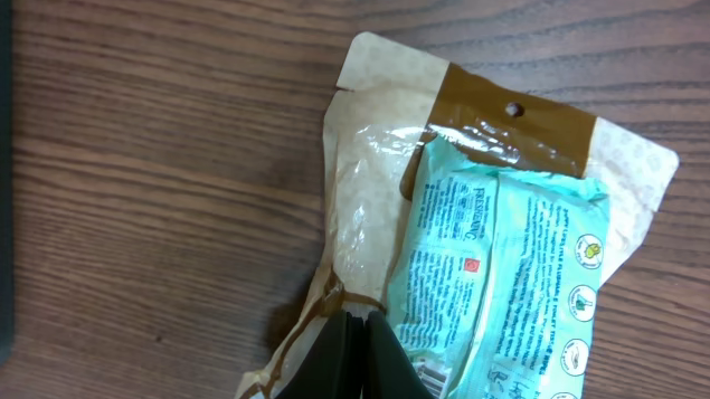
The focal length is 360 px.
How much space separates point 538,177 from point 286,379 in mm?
134

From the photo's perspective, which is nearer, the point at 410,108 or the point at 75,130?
the point at 410,108

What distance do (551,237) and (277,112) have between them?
0.128 metres

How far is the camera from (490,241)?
13.2cm

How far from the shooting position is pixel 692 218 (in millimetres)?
164

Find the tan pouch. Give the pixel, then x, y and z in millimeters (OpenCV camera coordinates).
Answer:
(367, 190), at (5, -4, 149)

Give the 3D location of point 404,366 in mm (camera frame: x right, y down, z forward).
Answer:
(9, 30, 65)

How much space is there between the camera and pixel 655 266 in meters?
0.170

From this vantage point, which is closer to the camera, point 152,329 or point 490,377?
point 490,377

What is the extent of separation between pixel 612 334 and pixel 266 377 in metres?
0.168

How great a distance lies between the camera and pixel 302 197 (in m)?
0.178

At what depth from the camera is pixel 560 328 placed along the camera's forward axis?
125mm

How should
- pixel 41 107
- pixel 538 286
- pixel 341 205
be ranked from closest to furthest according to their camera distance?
pixel 538 286 → pixel 341 205 → pixel 41 107

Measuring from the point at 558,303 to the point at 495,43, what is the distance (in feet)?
0.363

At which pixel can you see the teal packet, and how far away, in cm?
[502,277], 13.2 cm

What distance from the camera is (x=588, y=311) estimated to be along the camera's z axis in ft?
0.422

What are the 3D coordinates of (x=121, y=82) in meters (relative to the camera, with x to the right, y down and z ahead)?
(-0.114, -0.057, 0.177)

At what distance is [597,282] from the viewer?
0.131m

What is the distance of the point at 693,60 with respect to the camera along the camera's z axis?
0.503 feet
